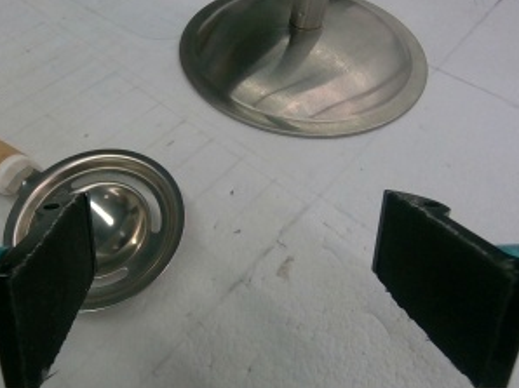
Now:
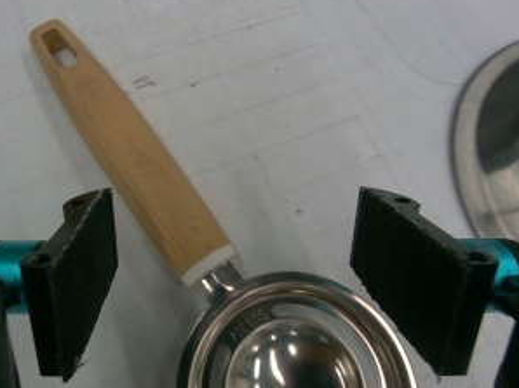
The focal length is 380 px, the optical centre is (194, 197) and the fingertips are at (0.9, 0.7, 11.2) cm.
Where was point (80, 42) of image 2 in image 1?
out of view
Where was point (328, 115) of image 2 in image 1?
[94, 78]
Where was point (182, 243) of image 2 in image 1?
out of view
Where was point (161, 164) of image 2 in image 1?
out of view
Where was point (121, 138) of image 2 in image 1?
out of view
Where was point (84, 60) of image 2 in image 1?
out of view
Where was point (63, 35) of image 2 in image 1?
out of view
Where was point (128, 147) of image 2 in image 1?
out of view
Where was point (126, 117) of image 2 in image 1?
out of view
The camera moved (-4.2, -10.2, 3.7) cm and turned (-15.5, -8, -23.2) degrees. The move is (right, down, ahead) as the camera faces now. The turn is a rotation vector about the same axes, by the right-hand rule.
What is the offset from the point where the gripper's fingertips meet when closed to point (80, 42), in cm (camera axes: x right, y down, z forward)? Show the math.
Match in image 1: out of view, so can't triangulate
Depth ≈ 15.1 cm
Right of the camera = (x − centre x) × depth / focal length = (80 − 194) × 15.1 / 380 = -4.5 cm
Down from the camera = (y − centre y) × depth / focal length = (42 − 197) × 15.1 / 380 = -6.2 cm
From the fingertips = (right, down, depth) − fingertips = (-4.5, -6.2, 15.1) − (0.9, 0.7, 11.2) = (-5.4, -6.9, 3.9) cm
Between the fingers? no
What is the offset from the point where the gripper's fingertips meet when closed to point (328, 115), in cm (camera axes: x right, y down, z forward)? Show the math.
Match in image 1: (94, 78)
Lens distortion: small
Corrected for the turn = (94, 78) rotated by (15.5, 8, 23.2) degrees = (221, -67)
Parallax in y = -67 − 115 = -182 px
Pixels from centre = -67 − 197 = -264 px
Depth = (focal length × move down − pixels from centre × move ahead) / parallax = (380 × (-10.2) − (-264) × 3.7) / (-182) = (-3876 − (-976.8)) / (-182) = -2899.2 / (-182) = 15.9 cm
Right of the camera = (x − centre x) × depth / focal length = (328 − 194) × 15.9 / 380 = 5.6 cm
Down from the camera = (y − centre y) × depth / focal length = (115 − 197) × 15.9 / 380 = -3.4 cm
From the fingertips = (right, down, depth) − fingertips = (5.6, -3.4, 15.9) − (0.9, 0.7, 11.2) = (4.7, -4.1, 4.7) cm
Between the fingers? no
